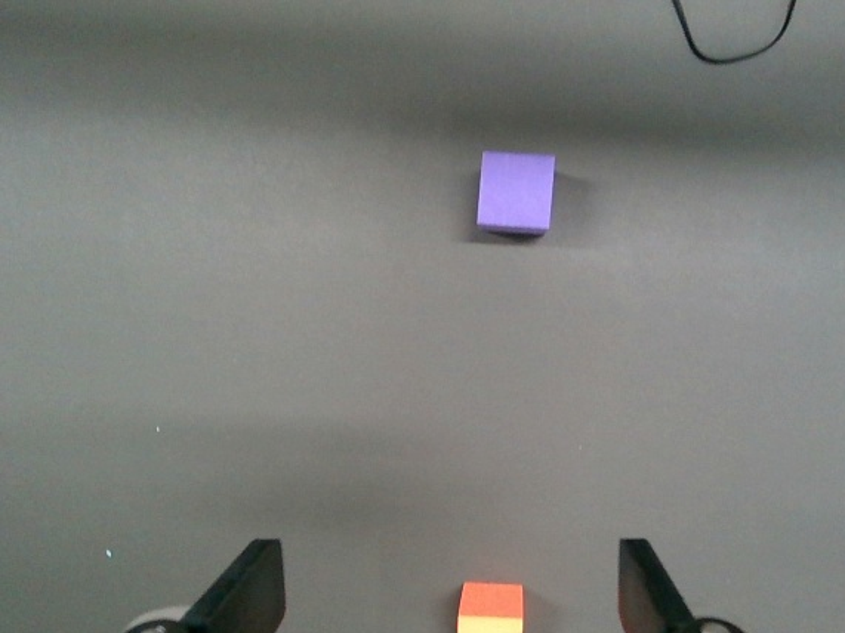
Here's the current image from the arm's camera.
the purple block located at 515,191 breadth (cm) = 6.2
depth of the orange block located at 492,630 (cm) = 52.1
